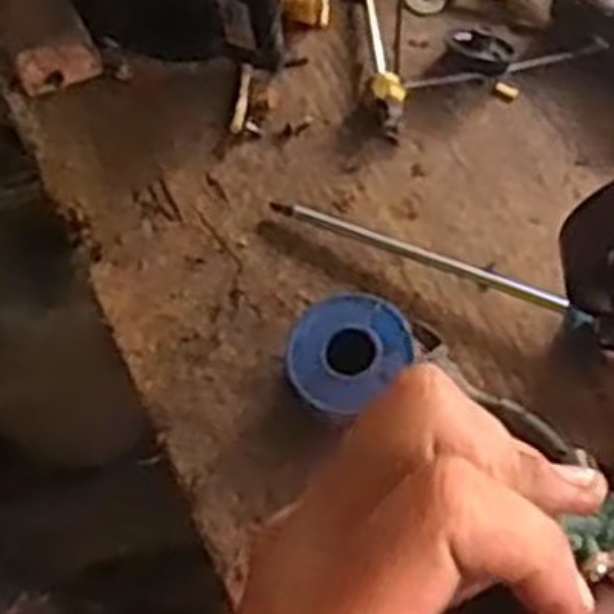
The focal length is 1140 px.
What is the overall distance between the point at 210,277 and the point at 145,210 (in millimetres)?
49

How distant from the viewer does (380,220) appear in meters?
0.547

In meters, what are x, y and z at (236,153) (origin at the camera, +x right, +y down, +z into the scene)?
(-0.034, -0.076, 0.569)

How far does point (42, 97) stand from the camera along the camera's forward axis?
1.932 feet

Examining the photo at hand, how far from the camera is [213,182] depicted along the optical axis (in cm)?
56.3

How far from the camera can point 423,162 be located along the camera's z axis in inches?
21.94

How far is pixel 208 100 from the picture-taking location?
1.911 ft

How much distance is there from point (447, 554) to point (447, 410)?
32mm

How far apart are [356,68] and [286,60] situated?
0.036 m

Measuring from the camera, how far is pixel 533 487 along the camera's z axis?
0.765 ft

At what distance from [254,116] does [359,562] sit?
38.5 centimetres

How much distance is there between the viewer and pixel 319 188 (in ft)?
1.832

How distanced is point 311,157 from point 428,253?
0.256ft

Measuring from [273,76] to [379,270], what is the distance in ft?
0.395

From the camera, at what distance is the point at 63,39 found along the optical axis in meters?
0.572

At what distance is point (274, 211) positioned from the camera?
552 mm

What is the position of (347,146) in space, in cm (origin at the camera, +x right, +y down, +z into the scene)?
(2.0, -7.9, 56.6)

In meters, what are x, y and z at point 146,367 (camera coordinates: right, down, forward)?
(-0.071, 0.027, 0.533)
